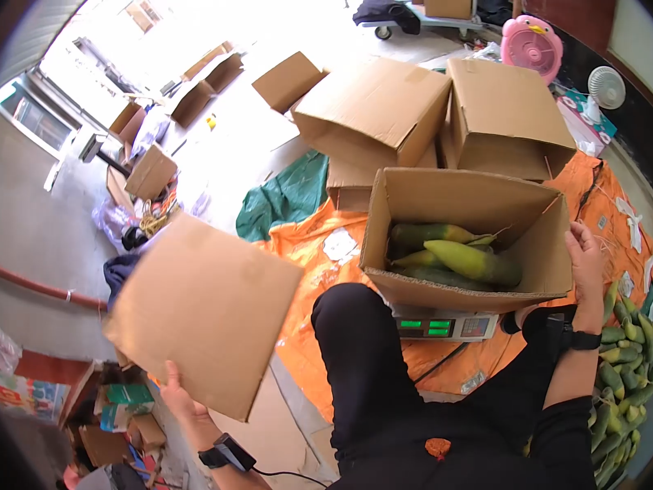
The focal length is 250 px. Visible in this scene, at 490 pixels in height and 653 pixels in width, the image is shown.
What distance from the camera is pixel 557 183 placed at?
721 mm

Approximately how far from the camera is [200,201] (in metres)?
1.264

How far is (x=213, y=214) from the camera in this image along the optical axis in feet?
3.956

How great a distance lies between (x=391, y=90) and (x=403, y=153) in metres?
0.226

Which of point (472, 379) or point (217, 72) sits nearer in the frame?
point (472, 379)

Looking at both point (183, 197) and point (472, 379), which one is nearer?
point (472, 379)

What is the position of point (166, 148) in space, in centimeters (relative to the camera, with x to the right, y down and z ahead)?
(-148.0, -87.2, 183.9)

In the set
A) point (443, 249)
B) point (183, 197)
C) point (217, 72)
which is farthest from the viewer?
point (217, 72)

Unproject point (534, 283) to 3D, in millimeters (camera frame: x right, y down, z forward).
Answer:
(426, 81, 382)

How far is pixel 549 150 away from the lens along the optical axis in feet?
1.727

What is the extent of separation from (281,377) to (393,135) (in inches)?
33.47

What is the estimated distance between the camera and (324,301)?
0.422 metres

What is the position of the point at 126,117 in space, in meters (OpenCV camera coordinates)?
(-1.996, -1.239, 1.644)

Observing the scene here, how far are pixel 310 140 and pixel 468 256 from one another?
2.037 ft

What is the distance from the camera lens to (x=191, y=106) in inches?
66.83

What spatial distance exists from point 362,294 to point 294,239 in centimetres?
57.8

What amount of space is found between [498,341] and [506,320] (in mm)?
79

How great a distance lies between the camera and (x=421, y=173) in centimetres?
39.5

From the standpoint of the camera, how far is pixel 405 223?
0.551 meters

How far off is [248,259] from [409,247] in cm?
34.8

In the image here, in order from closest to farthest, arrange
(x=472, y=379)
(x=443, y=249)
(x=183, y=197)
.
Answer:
1. (x=443, y=249)
2. (x=472, y=379)
3. (x=183, y=197)

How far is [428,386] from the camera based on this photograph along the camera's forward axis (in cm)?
64.8
